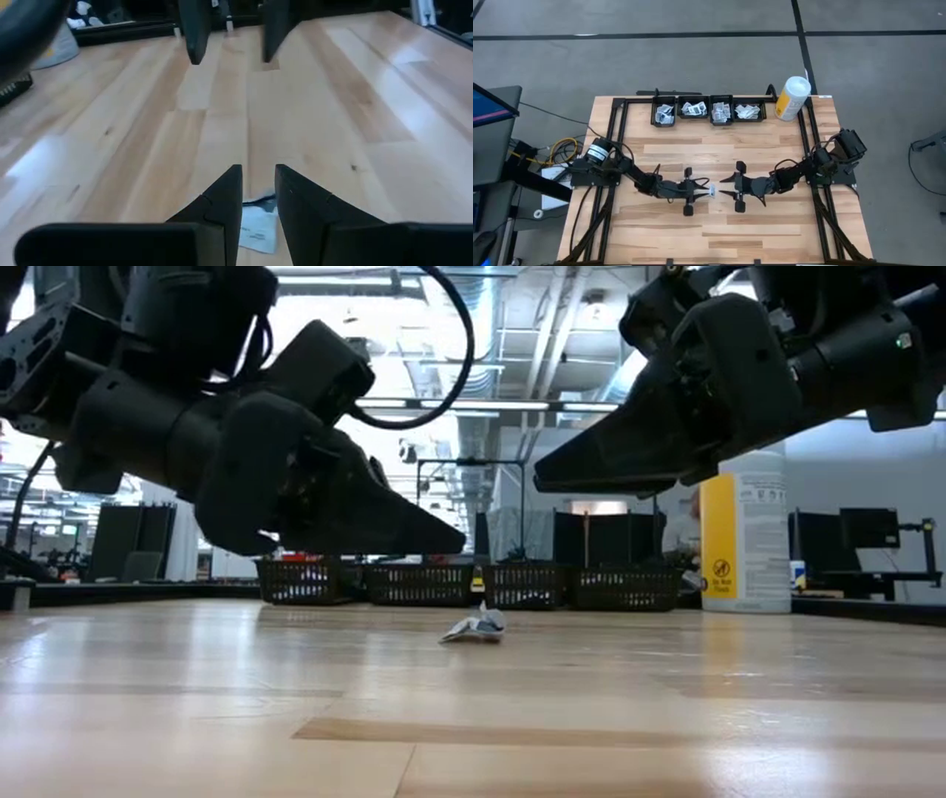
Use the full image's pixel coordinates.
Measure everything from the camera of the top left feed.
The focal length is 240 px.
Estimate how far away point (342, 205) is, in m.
0.067
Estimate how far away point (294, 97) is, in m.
0.259
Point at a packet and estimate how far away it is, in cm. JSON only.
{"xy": [258, 226], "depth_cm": 14.6}
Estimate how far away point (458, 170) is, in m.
0.161
